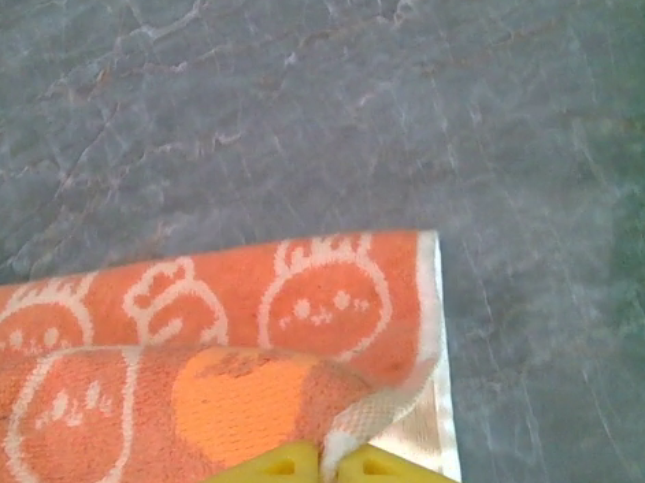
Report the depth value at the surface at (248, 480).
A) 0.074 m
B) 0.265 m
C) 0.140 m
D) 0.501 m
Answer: A
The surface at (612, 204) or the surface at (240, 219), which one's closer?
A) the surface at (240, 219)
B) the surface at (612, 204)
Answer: B
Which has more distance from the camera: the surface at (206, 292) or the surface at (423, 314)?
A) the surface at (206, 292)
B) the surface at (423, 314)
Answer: A
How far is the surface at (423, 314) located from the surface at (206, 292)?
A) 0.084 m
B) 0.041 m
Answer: A
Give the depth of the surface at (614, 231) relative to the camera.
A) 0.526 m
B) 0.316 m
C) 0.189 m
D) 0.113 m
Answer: C
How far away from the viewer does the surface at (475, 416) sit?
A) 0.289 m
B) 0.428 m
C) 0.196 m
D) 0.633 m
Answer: C
